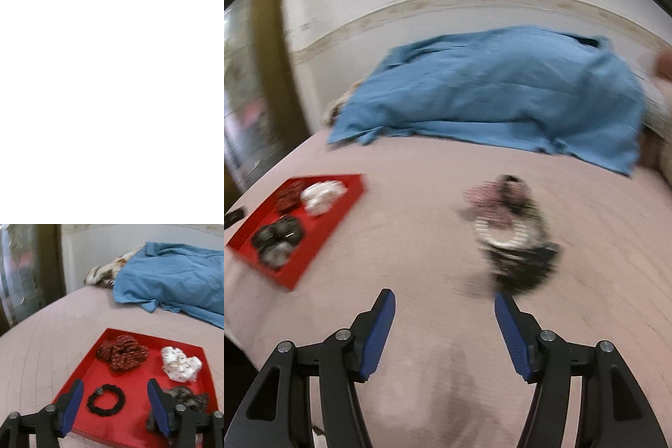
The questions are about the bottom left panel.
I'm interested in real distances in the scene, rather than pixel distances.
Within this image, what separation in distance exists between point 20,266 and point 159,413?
1031mm

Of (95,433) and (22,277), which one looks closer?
(95,433)

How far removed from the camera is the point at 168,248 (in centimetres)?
66.4

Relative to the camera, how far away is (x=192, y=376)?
20.1 cm

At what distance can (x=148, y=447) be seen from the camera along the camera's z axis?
0.129 m

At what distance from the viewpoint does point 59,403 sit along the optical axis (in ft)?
0.277

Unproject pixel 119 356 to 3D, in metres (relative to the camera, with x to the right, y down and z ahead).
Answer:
(0.013, 0.039, 0.249)

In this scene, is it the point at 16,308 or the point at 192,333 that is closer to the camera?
the point at 192,333

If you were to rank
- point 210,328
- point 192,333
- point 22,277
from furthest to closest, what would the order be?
point 22,277 > point 210,328 > point 192,333

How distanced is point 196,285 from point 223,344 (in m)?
0.274

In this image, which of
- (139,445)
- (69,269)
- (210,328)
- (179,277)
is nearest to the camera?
(139,445)

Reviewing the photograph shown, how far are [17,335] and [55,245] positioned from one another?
884 mm

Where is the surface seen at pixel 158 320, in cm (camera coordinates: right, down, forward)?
(16.5, -5.7, 45.5)

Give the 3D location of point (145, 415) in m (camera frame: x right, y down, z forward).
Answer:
(0.051, 0.120, 0.172)

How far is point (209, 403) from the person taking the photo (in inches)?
6.28

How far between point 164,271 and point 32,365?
0.647m

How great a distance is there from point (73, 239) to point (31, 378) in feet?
3.886

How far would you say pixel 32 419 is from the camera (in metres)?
0.065

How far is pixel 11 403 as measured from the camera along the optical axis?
17.9 cm

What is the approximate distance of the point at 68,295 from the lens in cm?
70.8

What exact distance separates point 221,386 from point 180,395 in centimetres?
15.6

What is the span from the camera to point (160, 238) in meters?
0.682

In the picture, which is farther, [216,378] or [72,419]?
[216,378]
